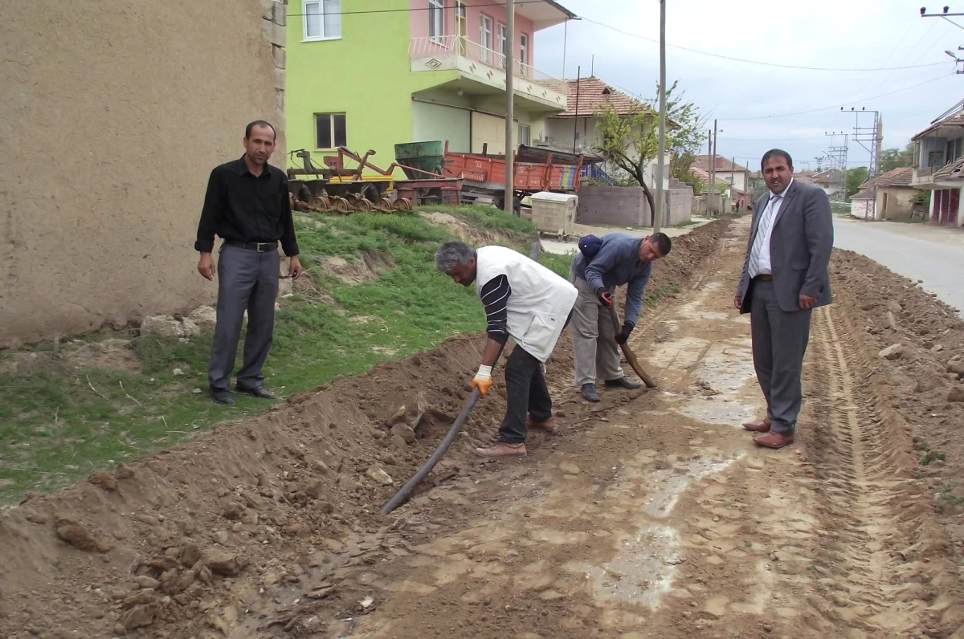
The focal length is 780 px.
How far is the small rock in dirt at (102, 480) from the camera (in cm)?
372.5
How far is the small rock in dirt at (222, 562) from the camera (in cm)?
365.6
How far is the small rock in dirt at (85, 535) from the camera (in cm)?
342.4
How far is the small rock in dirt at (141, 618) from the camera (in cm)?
320.5
